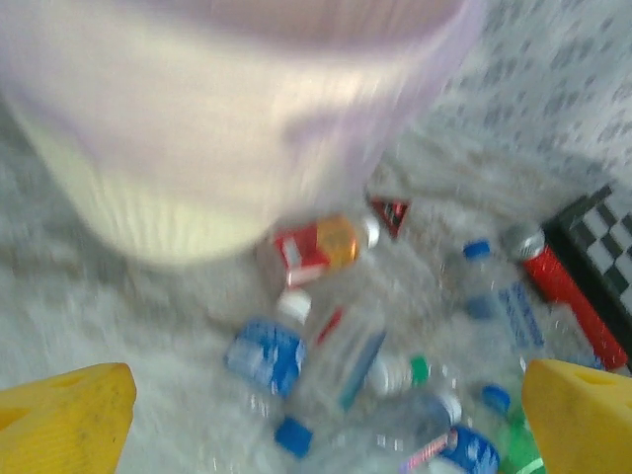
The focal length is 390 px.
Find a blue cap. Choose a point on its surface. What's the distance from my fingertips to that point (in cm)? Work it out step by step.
Where the fingertips would meet: at (326, 383), depth: about 9.3 cm
Blue cap: at (292, 434), depth: about 33.0 cm
Forward = object depth - fingertip depth = 33.0 - 9.3 = 23.7 cm
Right of the fingertips: about -2.5 cm
Down from the fingertips: about 13.4 cm
Distance = sqrt(forward^2 + right^2 + down^2) = sqrt(23.7^2 + (-2.5)^2 + 13.4^2) = 27.3 cm
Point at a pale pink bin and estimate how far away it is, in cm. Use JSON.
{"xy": [190, 122], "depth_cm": 14.3}
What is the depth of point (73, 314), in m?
0.335
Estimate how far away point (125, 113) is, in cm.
14.0
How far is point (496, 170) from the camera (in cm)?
62.1
